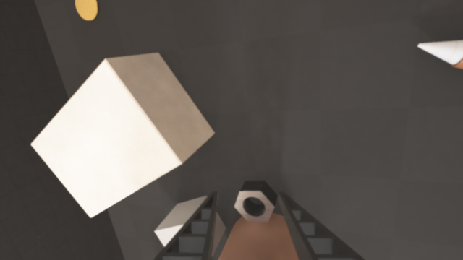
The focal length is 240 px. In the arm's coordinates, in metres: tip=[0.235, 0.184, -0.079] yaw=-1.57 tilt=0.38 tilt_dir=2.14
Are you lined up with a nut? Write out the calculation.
Nut: at (252, 208)
Where the gripper would land: (252, 185)
Gap right in the image ≈ 0.002 m
Gap up in the image ≈ -0.016 m
Image right, in the arm's axes = (cos(yaw), sin(yaw)) = (cos(-1.57), sin(-1.57)) = (0.001, -1.000)
Image up, in the arm's axes = (-sin(yaw), cos(yaw)) = (1.000, 0.001)
Move = gap right * image right + gap up * image up = 0.002 * (0.001, -1.000) + (-0.016) * (1.000, 0.001) = (-0.016, -0.002) m
Target = tip + move = (0.235, 0.184) + (-0.016, -0.002) = (0.219, 0.182) m
Distance to move = sqrt((-0.016)^2 + (-0.002)^2) = 0.016 m
Lined up (within 0.02 m)? 0.016 < 0.02, so yes
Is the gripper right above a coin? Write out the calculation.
Coin: at (87, 9)
Where the gripper would land: (252, 185)
Gap right in the image ≈ -0.124 m
Gap up in the image ≈ 0.119 m
Image right, in the arm's axes = (cos(yaw), sin(yaw)) = (cos(-1.57), sin(-1.57)) = (0.001, -1.000)
Image up, in the arm's axes = (-sin(yaw), cos(yaw)) = (1.000, 0.001)
Move = gap right * image right + gap up * image up = -0.124 * (0.001, -1.000) + 0.119 * (1.000, 0.001) = (0.119, 0.124) m
Target = tip + move = (0.235, 0.184) + (0.119, 0.124) = (0.354, 0.308) m
Distance to move = sqrt(0.119^2 + 0.124^2) = 0.172 m
Lined up (within 0.02 m)? 0.172 >= 0.02, so no
